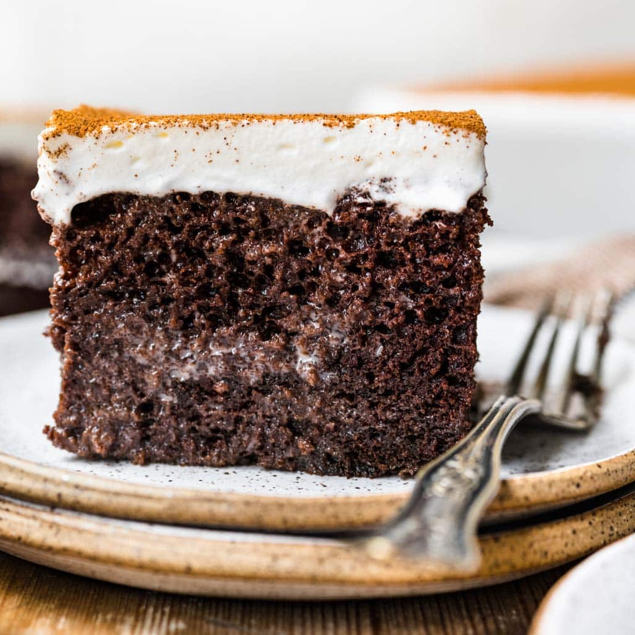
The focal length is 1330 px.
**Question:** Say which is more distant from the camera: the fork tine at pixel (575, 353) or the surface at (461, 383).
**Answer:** The fork tine at pixel (575, 353).

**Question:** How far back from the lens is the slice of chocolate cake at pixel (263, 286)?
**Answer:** 8.8 in.

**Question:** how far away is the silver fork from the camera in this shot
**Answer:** 7.8 in.

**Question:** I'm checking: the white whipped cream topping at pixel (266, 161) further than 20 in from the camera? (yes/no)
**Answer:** No.

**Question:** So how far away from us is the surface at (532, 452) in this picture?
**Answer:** 9.1 in.

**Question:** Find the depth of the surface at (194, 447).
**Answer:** 9.0 in.

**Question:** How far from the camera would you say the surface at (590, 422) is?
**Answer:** 9.5 in.

